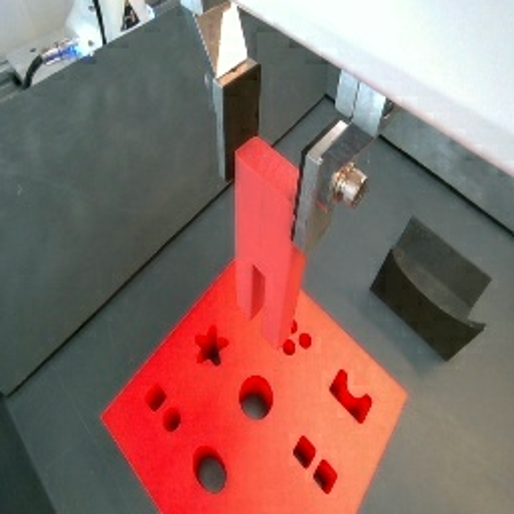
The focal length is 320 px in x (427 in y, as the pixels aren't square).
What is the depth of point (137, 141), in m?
0.43
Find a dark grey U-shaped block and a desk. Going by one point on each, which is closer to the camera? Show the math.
Dark grey U-shaped block: pixel (430, 282), depth: about 45.1 cm
Desk: pixel (452, 432), depth: about 36.8 cm
Compare the depths: 36.8 < 45.1
Closer: desk
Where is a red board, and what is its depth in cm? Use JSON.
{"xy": [262, 392], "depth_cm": 35.5}
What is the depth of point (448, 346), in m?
0.39
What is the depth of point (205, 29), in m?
0.12
